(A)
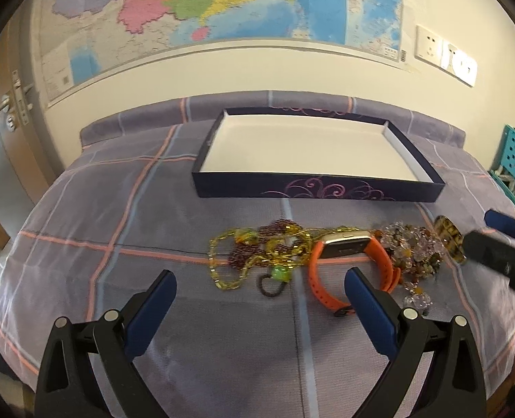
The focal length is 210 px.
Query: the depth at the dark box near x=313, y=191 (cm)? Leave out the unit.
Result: 20.0
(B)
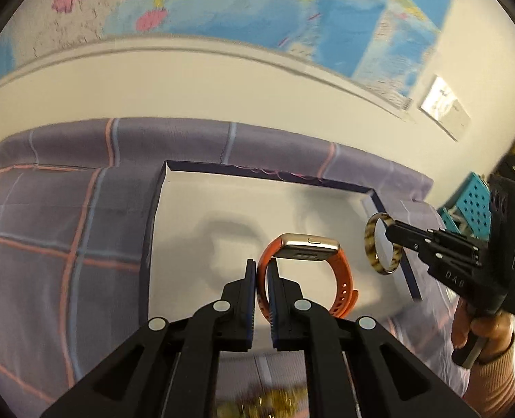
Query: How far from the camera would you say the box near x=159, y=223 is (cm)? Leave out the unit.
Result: 18.7
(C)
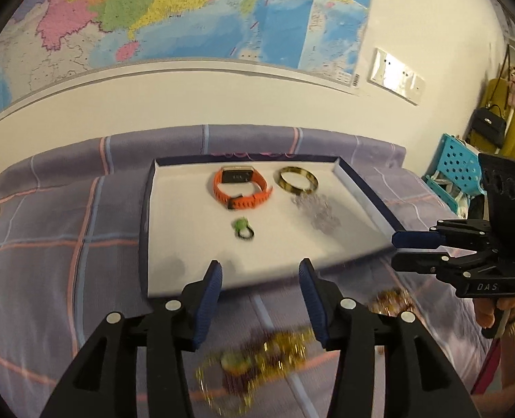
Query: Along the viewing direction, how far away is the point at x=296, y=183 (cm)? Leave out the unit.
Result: 30.2
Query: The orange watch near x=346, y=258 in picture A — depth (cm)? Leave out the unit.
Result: 15.7
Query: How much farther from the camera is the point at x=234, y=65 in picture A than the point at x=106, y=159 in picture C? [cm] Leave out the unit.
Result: 7.1
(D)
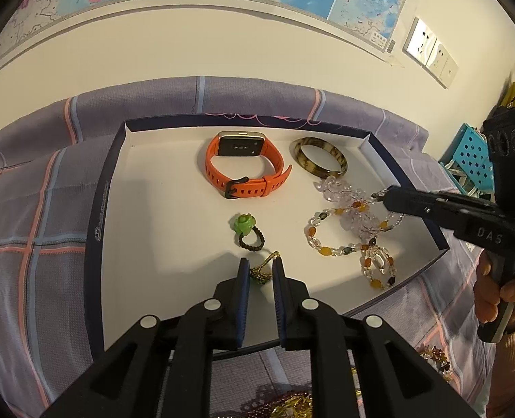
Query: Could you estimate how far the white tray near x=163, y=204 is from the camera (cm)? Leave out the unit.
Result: 14.2
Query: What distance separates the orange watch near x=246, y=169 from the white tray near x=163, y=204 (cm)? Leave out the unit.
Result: 7.7
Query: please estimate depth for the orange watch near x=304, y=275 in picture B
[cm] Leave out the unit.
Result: 20.0
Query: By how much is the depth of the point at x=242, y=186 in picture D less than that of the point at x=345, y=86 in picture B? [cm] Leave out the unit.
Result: 10.0
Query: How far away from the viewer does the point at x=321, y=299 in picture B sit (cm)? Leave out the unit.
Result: 18.7
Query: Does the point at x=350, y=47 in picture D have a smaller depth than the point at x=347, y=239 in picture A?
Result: nope
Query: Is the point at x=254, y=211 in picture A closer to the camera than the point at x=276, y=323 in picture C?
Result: nope
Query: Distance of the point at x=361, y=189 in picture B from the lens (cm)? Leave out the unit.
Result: 28.8
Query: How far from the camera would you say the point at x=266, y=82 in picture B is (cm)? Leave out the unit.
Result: 23.6
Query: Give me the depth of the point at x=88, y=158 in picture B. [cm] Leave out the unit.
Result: 22.1
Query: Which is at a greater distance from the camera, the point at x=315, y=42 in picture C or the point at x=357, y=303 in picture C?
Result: point at x=315, y=42 in picture C
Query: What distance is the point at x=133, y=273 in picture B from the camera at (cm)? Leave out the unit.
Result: 15.2
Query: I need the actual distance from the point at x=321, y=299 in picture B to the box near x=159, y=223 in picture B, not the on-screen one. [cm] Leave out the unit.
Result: 17.6
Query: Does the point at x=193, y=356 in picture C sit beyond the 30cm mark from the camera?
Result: nope
